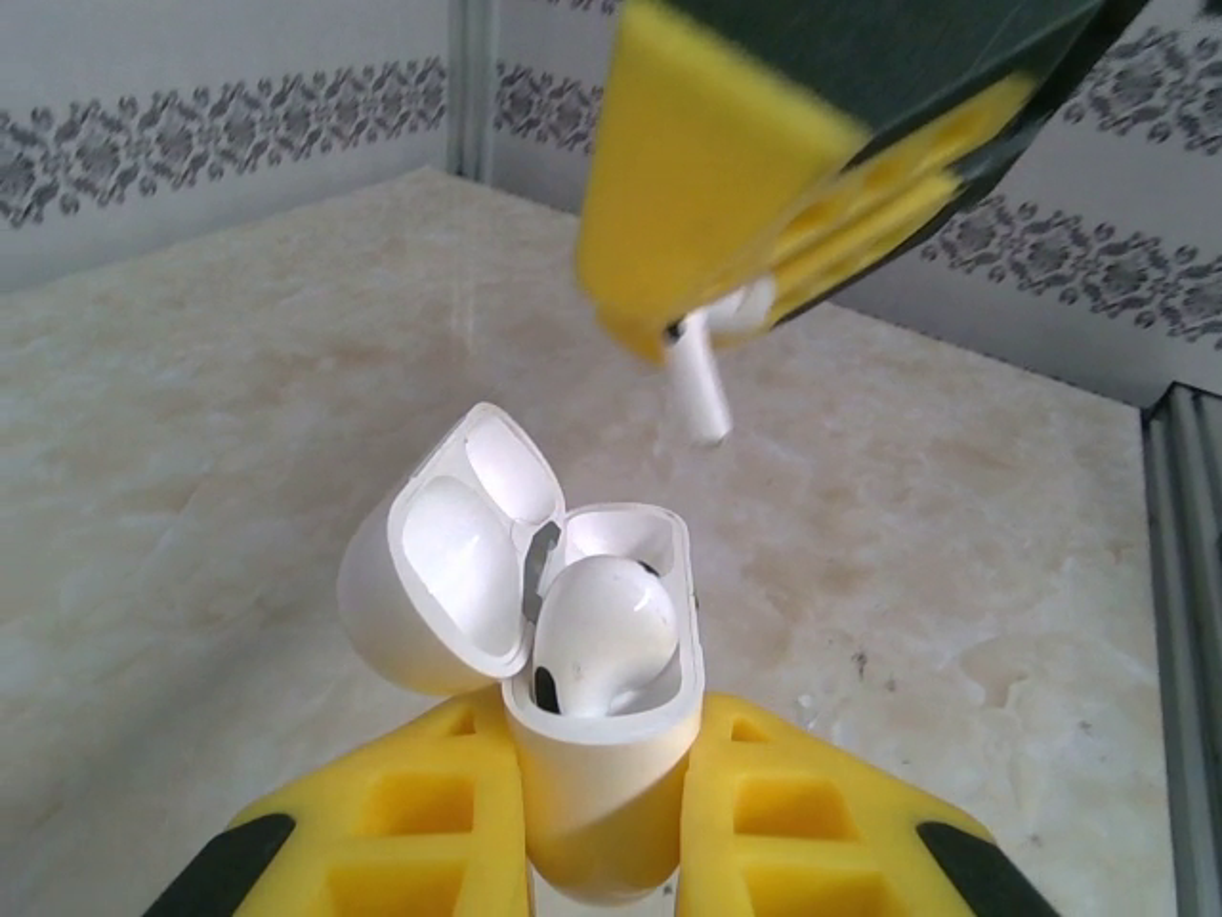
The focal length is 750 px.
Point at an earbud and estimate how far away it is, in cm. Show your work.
Location: (608, 625)
Edges: (535, 636), (676, 636)
Span in the image = 676 - 535 = 141 px
Real span ≈ 1.5 cm
Distance from the camera = focal length * real span / span in the image = 750 * 1.5 / 141 = 8.0 cm
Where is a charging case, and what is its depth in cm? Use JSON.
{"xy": [447, 572], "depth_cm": 7.9}
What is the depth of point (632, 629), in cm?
7.5
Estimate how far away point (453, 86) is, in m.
0.804
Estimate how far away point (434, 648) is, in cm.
6.9
